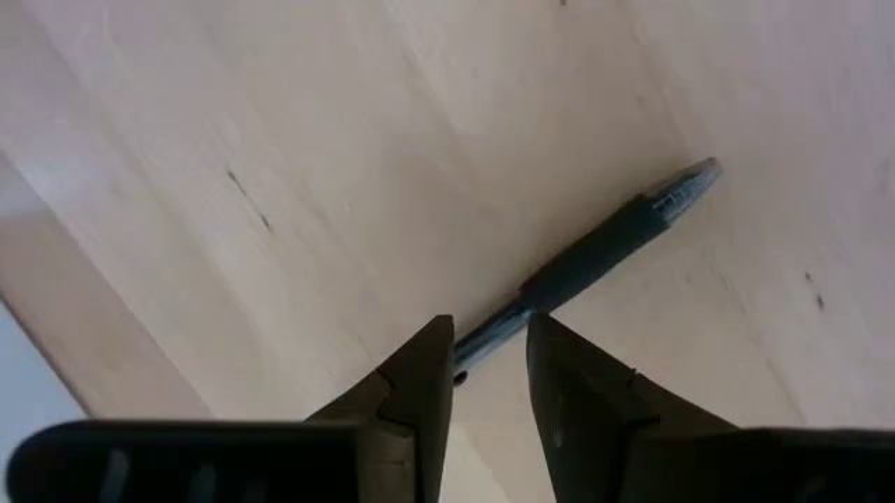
Operator: narrower than 3 centimeters, the black rubber grip? (Y/N)
Robot: Y
Operator: Find the depth of the black rubber grip. Use centimetres. Roughly is fine.
Robot: roughly 11 centimeters
Operator: What's the physical length of the black rubber grip in centimetres? Roughly is fine.
Robot: roughly 4 centimeters
